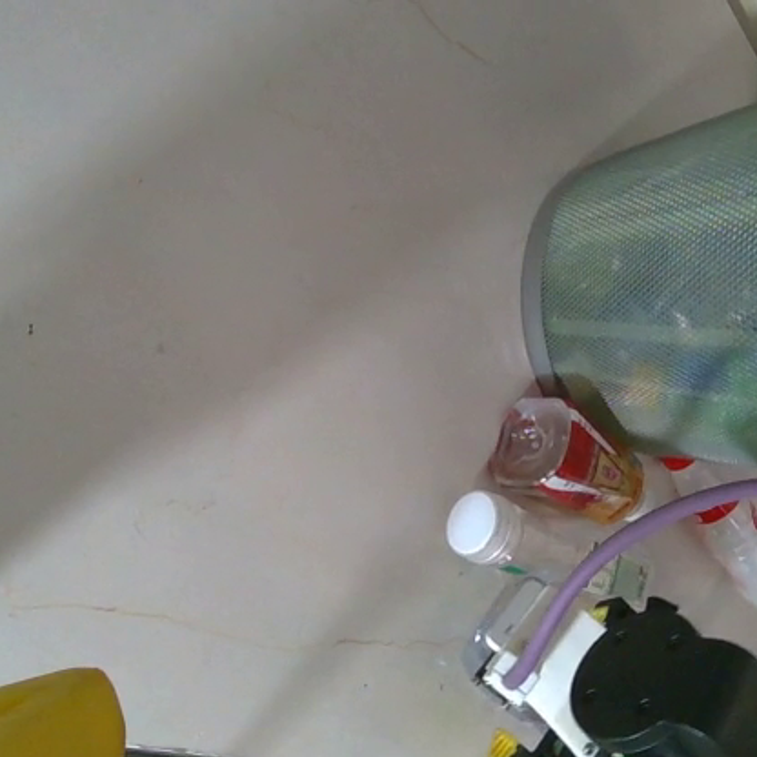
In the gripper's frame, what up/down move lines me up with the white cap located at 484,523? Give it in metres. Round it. 0.14 m down.
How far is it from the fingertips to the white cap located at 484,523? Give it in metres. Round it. 0.30 m.
